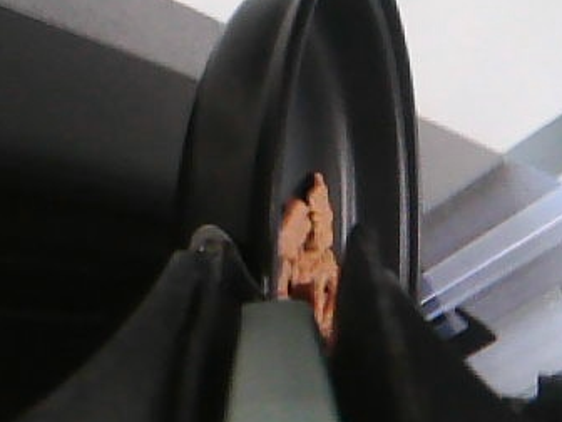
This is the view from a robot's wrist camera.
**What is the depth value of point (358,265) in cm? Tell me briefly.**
Around 11.8 cm.

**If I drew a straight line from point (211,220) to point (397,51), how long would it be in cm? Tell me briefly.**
14.6 cm

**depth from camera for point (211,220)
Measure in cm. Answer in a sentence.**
I'd estimate 15.5 cm.

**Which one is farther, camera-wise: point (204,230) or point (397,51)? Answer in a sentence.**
The more distant is point (397,51).

